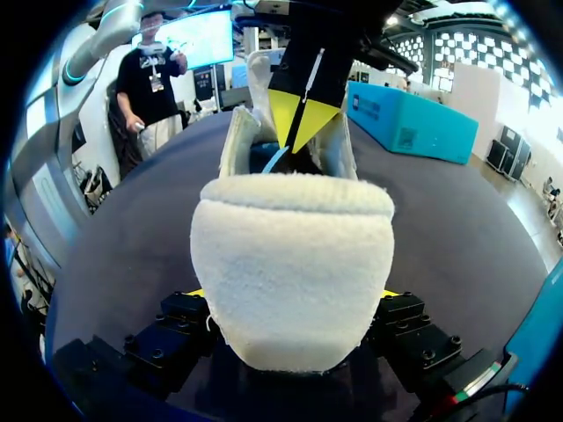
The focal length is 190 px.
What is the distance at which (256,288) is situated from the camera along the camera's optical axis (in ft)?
0.162

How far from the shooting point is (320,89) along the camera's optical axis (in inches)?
3.47

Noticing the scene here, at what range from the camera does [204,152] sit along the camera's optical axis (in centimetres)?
36.6

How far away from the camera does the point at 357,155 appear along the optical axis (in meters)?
0.326

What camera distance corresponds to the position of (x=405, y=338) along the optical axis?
48 millimetres

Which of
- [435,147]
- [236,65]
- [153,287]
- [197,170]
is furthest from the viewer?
[236,65]

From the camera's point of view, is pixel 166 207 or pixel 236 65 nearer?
pixel 166 207

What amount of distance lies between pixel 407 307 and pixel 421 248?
0.133m

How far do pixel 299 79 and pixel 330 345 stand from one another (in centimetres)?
12.9

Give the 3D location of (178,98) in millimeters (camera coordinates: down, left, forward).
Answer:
(-2551, 2501, 2807)

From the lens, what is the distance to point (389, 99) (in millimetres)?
300

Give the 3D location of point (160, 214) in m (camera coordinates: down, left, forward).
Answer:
(-0.002, 0.185, 0.209)

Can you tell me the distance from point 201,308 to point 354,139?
43.9 centimetres

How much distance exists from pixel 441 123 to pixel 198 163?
53.7cm

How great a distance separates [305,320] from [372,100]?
50.2cm

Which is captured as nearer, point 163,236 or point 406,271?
point 406,271

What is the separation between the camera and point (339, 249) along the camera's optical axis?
0.050 meters

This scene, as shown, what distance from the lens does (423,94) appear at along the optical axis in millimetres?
3982

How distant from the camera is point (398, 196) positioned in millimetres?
229

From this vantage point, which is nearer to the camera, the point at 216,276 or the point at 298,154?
the point at 216,276

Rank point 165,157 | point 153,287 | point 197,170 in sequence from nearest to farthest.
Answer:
point 153,287
point 197,170
point 165,157

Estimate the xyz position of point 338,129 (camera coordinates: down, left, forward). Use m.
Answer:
(-0.057, -0.029, 0.110)

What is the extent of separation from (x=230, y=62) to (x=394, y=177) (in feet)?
14.599
